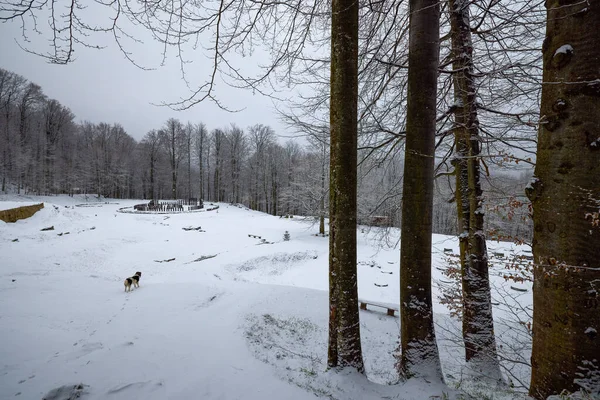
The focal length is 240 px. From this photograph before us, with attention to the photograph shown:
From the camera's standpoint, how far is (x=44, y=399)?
2383 mm

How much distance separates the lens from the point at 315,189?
64.2 ft

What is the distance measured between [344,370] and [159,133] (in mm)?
49433

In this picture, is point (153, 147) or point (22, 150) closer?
point (22, 150)

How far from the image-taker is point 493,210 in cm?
276

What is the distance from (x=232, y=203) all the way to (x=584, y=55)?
133ft

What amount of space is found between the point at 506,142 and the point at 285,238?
15.3 meters

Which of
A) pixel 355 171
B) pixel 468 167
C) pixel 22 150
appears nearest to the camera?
pixel 355 171

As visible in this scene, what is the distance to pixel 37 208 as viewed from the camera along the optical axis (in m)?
16.7

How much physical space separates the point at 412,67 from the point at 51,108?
55.0 meters

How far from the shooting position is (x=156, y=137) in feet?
144

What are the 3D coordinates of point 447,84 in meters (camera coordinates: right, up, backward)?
(3.17, 2.48, -5.11)

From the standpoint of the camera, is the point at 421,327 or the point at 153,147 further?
the point at 153,147

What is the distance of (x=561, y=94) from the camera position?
65.4 inches

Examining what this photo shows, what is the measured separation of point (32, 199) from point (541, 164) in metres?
43.2

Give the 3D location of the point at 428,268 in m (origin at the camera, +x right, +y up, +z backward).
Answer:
(1.69, -0.90, -3.12)

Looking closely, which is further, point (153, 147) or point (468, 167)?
point (153, 147)

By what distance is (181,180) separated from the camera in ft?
156

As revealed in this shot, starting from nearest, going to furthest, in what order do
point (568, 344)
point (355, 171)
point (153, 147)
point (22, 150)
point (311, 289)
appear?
point (568, 344) → point (355, 171) → point (311, 289) → point (22, 150) → point (153, 147)

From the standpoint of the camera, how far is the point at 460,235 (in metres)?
4.28

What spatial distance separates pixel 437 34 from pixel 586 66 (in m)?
2.10

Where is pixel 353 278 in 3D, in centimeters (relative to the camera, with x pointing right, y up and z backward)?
(67, -98, -298)

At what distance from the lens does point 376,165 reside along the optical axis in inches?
202
